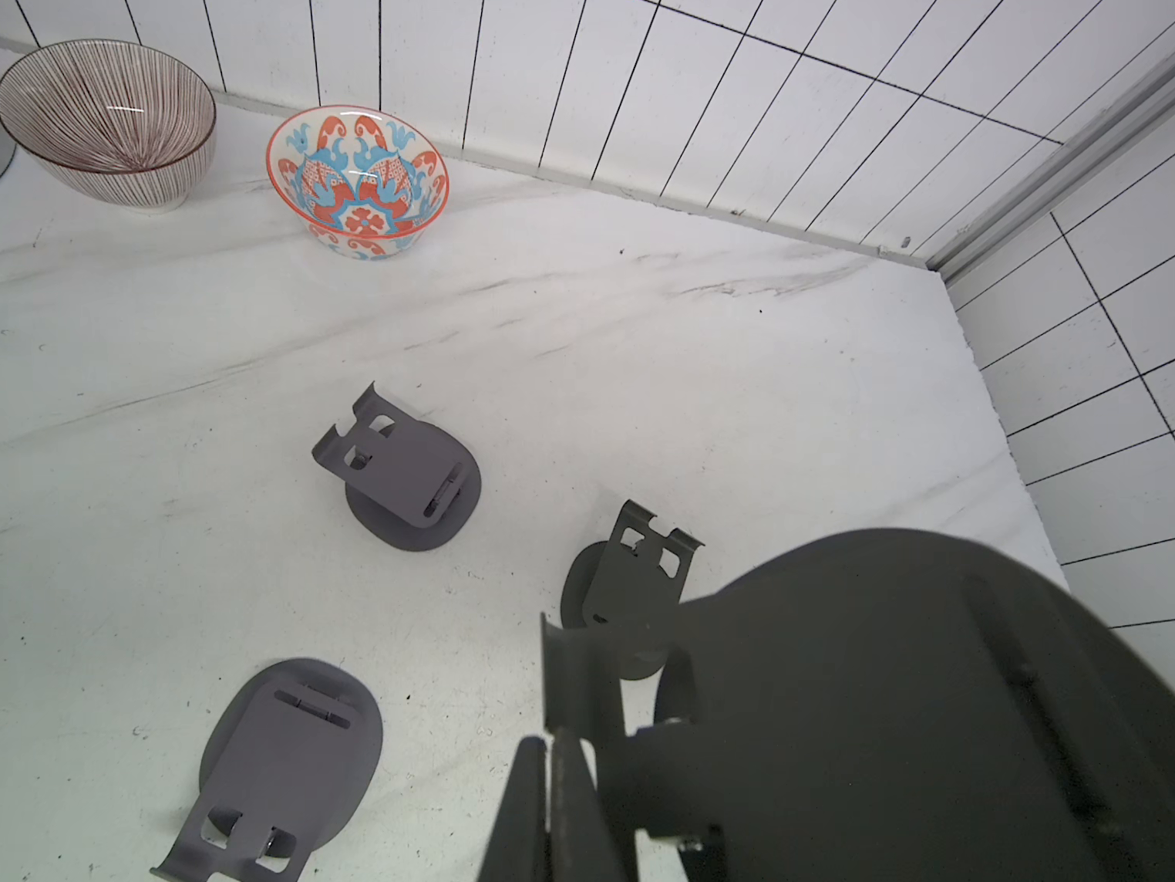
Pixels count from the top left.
The estimated width of the dark grey metal phone stand near (406, 467) is 9.0 cm.
